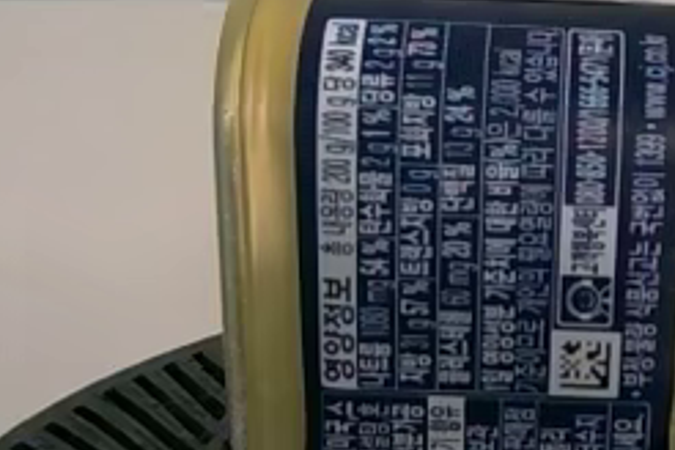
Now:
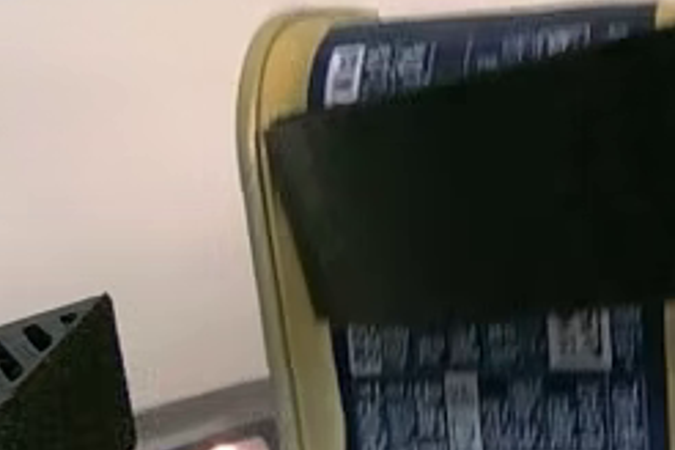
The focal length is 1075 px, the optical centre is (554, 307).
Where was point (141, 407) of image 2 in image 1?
out of view
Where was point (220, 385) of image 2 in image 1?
out of view
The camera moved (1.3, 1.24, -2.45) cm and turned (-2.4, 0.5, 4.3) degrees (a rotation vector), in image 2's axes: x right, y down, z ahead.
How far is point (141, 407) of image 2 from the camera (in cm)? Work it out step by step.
In image 1: out of view, so can't triangulate
Depth ≈ 28.3 cm
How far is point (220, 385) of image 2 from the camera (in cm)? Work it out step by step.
In image 1: out of view, so can't triangulate
Depth ≈ 29.3 cm
